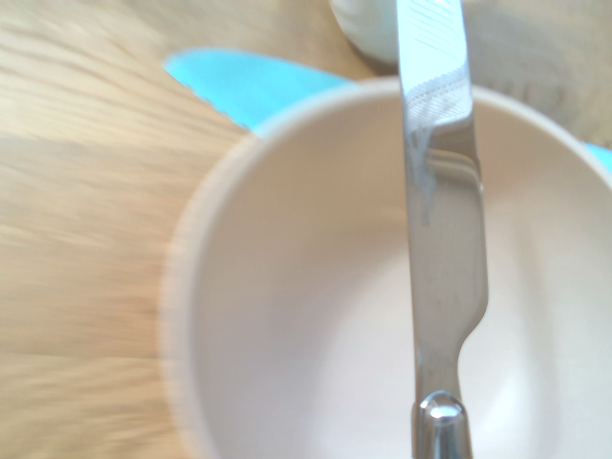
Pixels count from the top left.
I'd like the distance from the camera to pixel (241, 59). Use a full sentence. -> The distance between the lens and pixel (241, 59) is 0.250 m.
